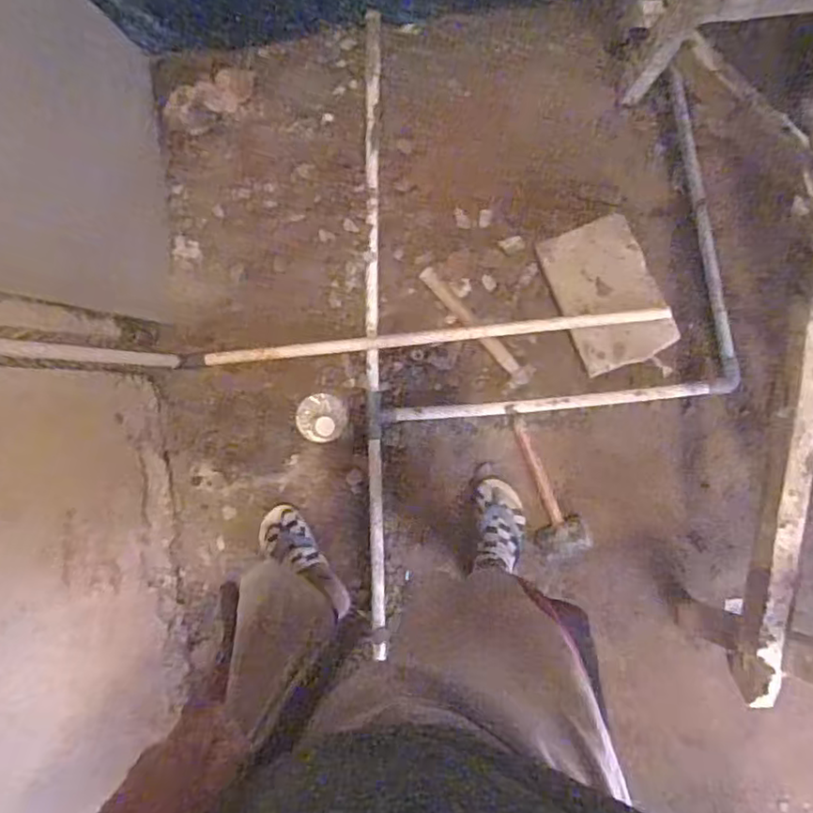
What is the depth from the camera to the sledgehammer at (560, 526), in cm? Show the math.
Edges: (511, 420), (589, 548)
True size across the view ≈ 31.8 cm
Apparent size = √((589 - 511)² + (548 - 420)²) = 150 px
Focal length ≈ 630 px
Distance = focal length · true size / apparent size = 630 · 31.8 / 150 = 133.6 cm
